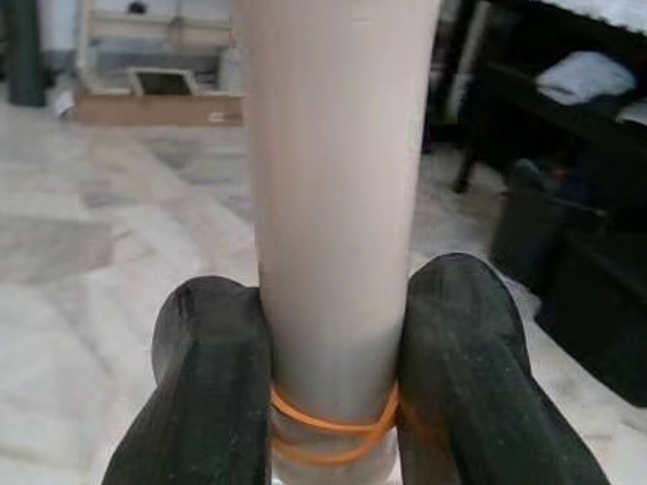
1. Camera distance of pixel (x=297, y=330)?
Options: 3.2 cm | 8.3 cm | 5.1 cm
8.3 cm
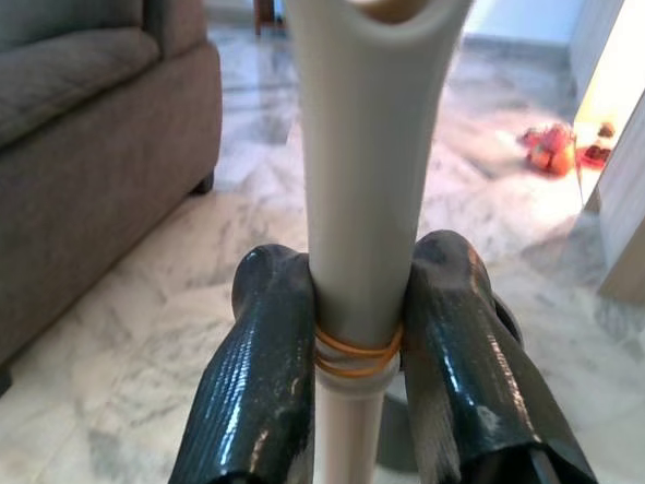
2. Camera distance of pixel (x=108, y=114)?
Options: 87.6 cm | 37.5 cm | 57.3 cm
87.6 cm
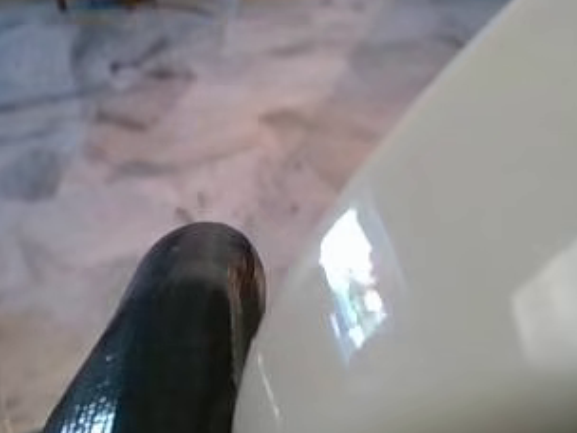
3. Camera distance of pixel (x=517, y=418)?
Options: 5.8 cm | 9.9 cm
5.8 cm
